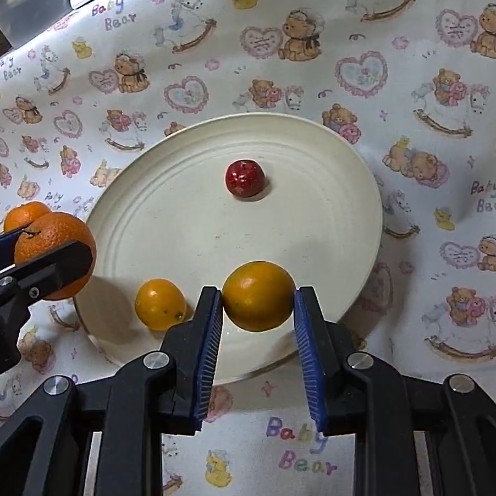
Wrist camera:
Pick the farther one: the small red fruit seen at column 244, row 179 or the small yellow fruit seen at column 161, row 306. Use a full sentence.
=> Of the small red fruit seen at column 244, row 179 and the small yellow fruit seen at column 161, row 306, the more distant from the viewpoint is the small red fruit.
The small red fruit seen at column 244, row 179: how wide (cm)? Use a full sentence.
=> The physical width of the small red fruit seen at column 244, row 179 comes out to 2.6cm.
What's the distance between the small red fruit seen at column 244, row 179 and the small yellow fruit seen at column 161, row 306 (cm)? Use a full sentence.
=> The estimated distance from the small yellow fruit seen at column 161, row 306 to the small red fruit seen at column 244, row 179 is 9.5cm.
